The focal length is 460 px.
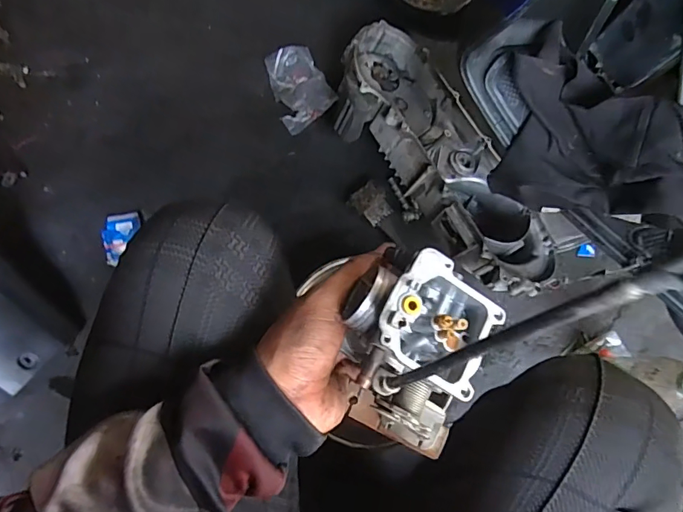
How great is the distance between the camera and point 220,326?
31.1 centimetres

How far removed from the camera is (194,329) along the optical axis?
30.6 centimetres

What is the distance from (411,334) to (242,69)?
0.687m

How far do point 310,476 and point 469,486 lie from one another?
1.197 feet

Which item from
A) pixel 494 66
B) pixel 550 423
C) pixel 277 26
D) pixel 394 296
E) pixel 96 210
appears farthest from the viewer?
pixel 277 26

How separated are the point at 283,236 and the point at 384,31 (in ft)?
1.267

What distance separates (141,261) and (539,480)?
311 mm

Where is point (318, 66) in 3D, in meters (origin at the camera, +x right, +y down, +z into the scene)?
(-0.040, -0.335, 0.807)

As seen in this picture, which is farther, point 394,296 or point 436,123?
point 436,123

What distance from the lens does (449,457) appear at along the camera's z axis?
0.390 meters

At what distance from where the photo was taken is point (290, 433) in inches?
11.24

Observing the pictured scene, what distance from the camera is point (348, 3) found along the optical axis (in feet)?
2.788

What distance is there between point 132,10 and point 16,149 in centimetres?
32.4

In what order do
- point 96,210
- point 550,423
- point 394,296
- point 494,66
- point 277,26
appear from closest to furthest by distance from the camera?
point 394,296 < point 550,423 < point 494,66 < point 96,210 < point 277,26

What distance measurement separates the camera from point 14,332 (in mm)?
627

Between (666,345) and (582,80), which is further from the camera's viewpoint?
(666,345)

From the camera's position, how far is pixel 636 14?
17.58 inches

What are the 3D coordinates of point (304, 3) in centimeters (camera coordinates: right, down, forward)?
(-7.0, -47.5, 85.5)

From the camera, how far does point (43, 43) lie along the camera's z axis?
795mm

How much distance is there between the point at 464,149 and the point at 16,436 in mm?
835

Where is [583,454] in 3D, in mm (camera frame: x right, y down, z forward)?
(161, 132, 312)

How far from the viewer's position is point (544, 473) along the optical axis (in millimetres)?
321

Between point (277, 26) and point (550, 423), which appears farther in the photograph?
point (277, 26)
